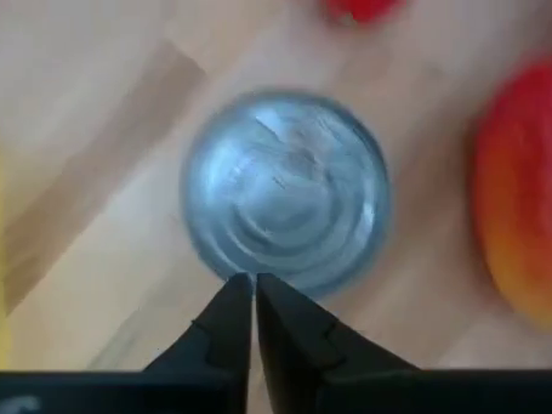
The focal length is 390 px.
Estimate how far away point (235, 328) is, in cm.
7.2
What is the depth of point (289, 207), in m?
0.167
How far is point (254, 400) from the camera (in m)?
0.189
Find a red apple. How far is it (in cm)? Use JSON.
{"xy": [539, 159], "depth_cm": 14.9}
